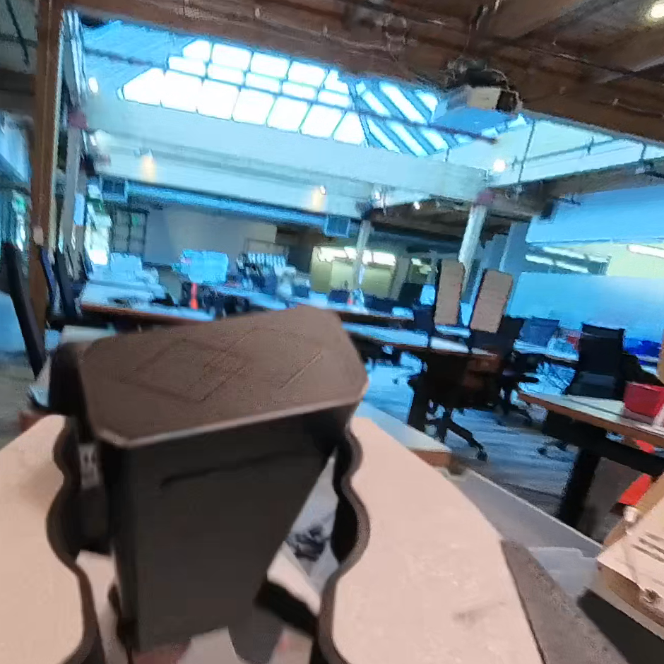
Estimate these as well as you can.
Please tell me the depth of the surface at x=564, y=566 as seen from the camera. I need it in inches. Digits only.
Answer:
21.3
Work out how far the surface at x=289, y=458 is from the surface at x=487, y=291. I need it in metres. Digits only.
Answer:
3.476
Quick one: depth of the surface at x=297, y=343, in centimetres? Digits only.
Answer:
10.6
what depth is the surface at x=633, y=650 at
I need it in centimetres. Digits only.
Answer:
58.5
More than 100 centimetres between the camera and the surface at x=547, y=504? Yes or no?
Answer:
Yes
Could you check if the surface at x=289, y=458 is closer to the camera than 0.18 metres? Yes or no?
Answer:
Yes
